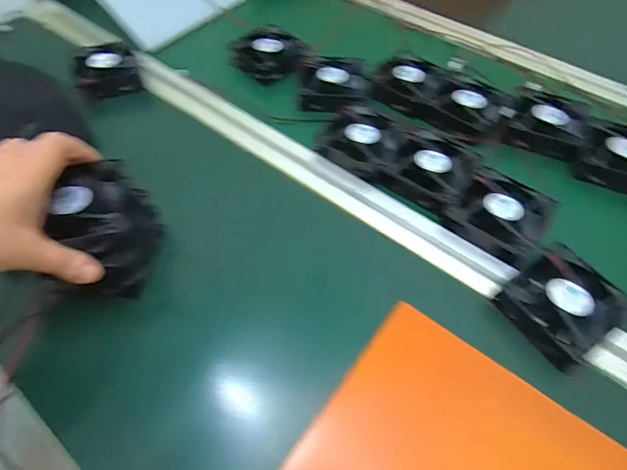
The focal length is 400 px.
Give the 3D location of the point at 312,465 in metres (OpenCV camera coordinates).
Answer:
(-0.001, 0.150, 0.262)

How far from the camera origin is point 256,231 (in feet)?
1.822

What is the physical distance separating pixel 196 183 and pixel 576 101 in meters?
0.476

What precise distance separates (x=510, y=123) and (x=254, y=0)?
0.442 meters

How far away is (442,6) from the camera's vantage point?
3.383 feet

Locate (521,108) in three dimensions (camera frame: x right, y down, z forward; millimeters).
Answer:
(238, -145, 461)

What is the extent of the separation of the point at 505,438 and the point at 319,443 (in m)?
0.124

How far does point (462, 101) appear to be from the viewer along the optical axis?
468 millimetres

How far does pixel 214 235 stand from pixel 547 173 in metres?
0.399

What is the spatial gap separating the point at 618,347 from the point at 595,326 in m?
0.022

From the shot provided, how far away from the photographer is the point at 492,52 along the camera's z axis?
54.9 cm

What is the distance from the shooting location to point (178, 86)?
510mm

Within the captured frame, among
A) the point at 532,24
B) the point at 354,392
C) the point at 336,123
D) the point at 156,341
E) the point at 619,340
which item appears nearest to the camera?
the point at 354,392

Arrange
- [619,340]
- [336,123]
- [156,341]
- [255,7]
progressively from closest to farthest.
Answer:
[619,340], [336,123], [156,341], [255,7]

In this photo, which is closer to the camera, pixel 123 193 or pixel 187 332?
pixel 123 193

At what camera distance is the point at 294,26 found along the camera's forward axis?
1.994ft

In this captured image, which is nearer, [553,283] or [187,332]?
[553,283]

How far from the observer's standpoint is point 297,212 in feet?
1.878

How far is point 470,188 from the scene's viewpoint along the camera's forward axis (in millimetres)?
397

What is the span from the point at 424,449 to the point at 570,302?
6.52 inches

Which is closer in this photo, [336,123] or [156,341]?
[336,123]

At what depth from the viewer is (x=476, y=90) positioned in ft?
1.559

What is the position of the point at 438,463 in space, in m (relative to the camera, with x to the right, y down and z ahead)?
(0.082, 0.151, 0.265)
